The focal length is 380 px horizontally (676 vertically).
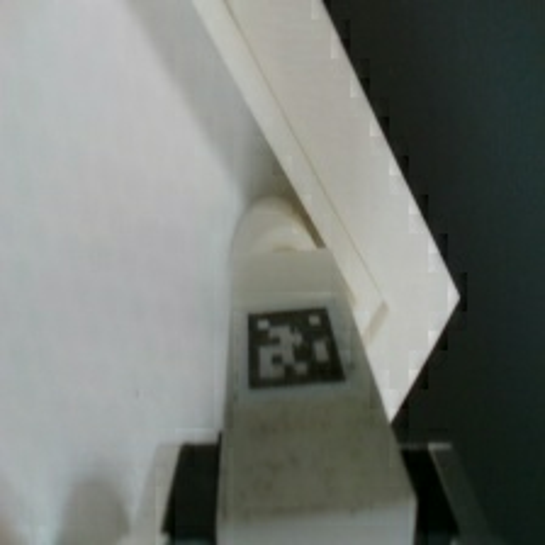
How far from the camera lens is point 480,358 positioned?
0.18 metres

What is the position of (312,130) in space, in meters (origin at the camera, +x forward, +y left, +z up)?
(0.121, -0.011, 0.024)

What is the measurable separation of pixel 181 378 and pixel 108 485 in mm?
40

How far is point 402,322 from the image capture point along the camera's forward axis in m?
0.14

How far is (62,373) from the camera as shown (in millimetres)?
148

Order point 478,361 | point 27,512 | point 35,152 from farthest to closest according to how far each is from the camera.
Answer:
point 478,361 → point 27,512 → point 35,152

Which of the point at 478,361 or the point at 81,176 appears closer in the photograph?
the point at 81,176

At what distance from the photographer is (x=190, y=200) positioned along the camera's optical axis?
145 millimetres

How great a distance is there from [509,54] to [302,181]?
0.10m

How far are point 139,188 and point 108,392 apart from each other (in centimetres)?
4.9

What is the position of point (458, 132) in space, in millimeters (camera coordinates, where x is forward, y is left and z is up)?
(161, -76, 32)

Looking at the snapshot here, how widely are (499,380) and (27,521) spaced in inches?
8.44

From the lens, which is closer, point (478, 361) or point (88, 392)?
point (88, 392)

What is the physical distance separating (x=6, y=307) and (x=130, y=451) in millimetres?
55

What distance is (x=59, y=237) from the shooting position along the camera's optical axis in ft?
0.46

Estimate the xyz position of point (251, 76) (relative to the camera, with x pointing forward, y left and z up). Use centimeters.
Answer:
(11.5, 0.7, 3.2)

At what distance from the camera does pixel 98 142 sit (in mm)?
136

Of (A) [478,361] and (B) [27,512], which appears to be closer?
(B) [27,512]

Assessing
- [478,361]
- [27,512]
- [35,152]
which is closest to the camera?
[35,152]

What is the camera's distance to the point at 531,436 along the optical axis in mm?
199

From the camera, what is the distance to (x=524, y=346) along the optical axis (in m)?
0.19

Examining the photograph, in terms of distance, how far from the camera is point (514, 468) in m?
0.20

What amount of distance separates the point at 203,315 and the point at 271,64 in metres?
0.07
